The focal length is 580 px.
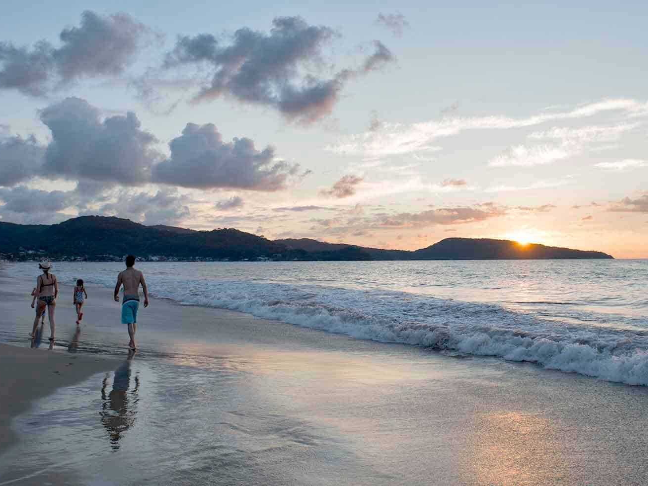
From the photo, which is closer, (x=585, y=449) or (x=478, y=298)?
(x=585, y=449)

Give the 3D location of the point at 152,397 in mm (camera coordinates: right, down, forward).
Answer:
(-2498, 2264, 8725)

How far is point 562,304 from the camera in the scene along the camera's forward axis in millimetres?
27148

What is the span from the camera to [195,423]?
7273mm

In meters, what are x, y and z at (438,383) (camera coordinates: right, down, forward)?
(2.04, 2.49, 10.23)

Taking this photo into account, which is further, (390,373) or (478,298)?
(478,298)

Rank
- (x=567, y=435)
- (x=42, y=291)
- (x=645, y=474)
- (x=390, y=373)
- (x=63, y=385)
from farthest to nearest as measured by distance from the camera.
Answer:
(x=42, y=291) → (x=390, y=373) → (x=63, y=385) → (x=567, y=435) → (x=645, y=474)

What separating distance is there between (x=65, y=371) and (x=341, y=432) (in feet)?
19.8

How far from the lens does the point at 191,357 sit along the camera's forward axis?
12.8m

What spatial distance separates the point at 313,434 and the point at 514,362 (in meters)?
7.18

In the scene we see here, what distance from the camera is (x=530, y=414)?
791cm

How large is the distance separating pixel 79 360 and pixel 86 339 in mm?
4192

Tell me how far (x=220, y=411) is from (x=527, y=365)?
717 centimetres

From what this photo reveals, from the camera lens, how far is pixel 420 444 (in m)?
6.49

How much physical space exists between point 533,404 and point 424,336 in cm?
743

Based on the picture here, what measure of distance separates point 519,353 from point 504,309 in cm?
939

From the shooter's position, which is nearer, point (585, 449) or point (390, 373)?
point (585, 449)

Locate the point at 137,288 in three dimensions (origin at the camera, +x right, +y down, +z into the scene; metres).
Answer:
(-4.42, 1.09, 14.25)

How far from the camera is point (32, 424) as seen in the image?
282 inches

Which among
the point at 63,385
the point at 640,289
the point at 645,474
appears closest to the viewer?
the point at 645,474

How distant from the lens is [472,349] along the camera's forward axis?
1422 cm

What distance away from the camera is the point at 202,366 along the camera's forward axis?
11636mm

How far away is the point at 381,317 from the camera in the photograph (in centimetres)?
2081
